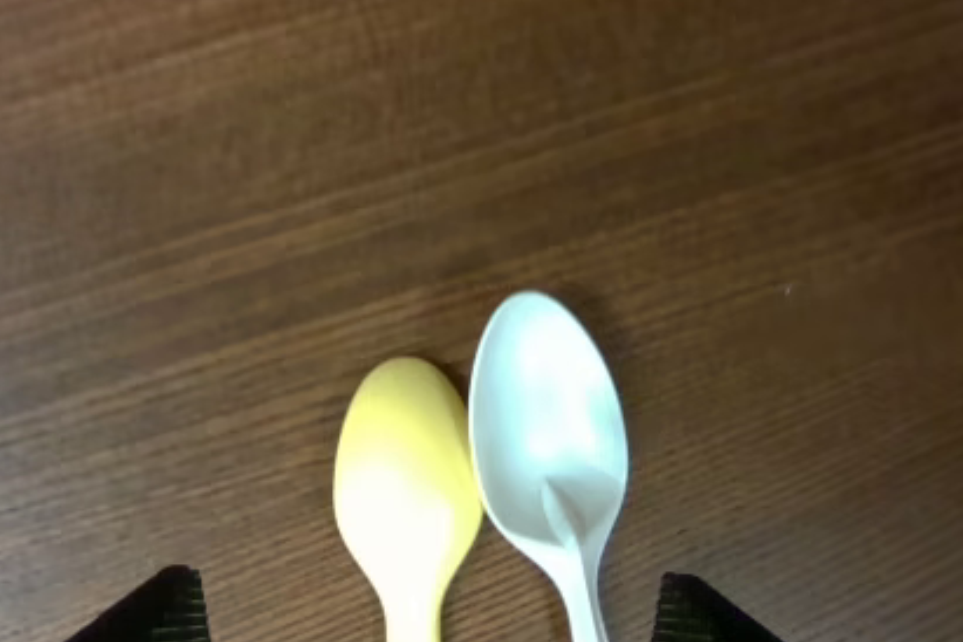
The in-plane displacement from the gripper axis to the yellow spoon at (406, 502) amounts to 5 mm to the left and 35 mm down.
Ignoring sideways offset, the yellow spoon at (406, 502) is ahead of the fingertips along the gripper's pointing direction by 66 mm.
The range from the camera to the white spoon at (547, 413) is 177 mm.
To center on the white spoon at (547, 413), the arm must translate right.
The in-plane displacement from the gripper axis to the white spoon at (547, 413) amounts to 27 mm to the right and 20 mm down.
